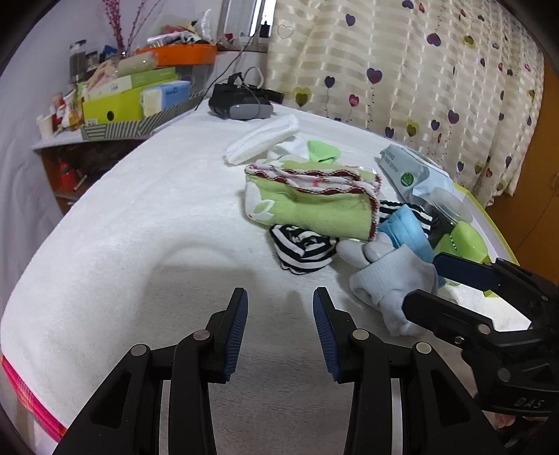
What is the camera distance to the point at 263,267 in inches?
6.54

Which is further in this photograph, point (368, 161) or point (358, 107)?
point (358, 107)

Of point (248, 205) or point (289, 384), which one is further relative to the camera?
point (248, 205)

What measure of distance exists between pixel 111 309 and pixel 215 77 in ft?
2.876

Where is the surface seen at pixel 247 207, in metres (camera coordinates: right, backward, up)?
(-0.027, -0.184, 0.026)

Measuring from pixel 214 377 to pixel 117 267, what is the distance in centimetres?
13.2

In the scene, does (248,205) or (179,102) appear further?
(179,102)

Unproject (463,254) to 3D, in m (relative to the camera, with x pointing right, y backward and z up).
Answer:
(0.188, -0.159, -0.017)

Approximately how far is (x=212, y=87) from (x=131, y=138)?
0.515 m

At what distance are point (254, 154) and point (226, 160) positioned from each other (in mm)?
46

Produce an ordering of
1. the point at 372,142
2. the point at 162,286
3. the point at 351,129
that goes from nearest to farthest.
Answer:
the point at 162,286, the point at 372,142, the point at 351,129

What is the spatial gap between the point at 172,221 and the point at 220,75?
2.549 ft

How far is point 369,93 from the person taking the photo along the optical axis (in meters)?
0.629

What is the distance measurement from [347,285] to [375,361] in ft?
0.359

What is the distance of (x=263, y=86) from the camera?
55.7 centimetres

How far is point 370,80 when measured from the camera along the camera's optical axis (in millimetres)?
588

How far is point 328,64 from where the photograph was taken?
20.88 inches

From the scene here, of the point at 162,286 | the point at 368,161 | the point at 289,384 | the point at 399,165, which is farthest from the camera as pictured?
the point at 368,161

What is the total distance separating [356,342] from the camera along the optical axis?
71 mm

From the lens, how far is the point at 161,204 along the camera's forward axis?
19.4 centimetres

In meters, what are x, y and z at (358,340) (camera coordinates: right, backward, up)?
(0.031, -0.072, -0.039)

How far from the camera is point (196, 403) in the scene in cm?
4.5

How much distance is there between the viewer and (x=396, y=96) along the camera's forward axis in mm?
562
